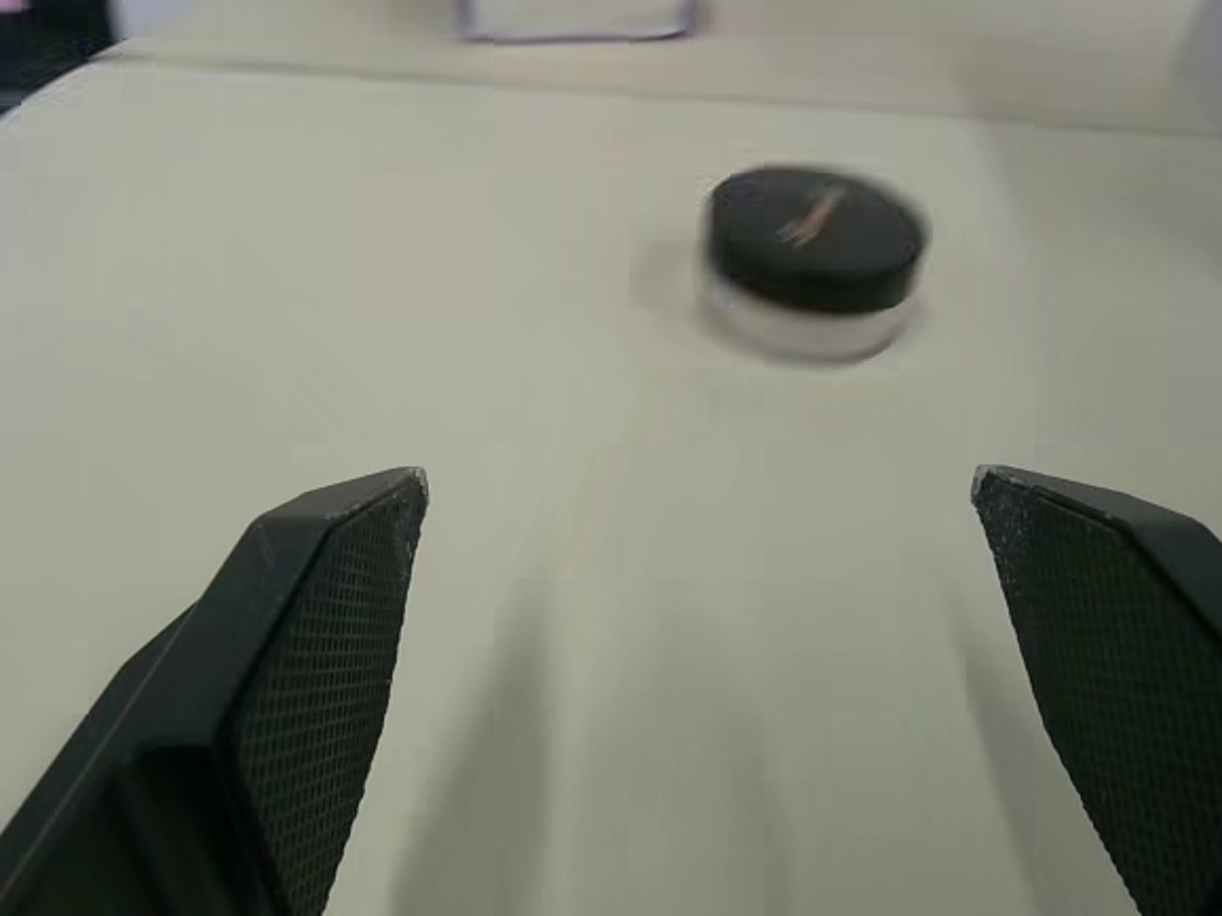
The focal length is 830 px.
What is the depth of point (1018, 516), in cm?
9.3
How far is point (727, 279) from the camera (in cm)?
19.5
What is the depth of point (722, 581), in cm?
14.8
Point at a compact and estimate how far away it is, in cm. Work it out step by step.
Pixel: (813, 252)
Edge pixels: (706, 254), (916, 273)
Apparent span = √((916 − 706)² + (273 − 254)²) = 211 px
Physical span ≈ 4.9 cm
Depth = focal length × physical span / apparent span = 830 × 4.9 / 211 = 19.3 cm
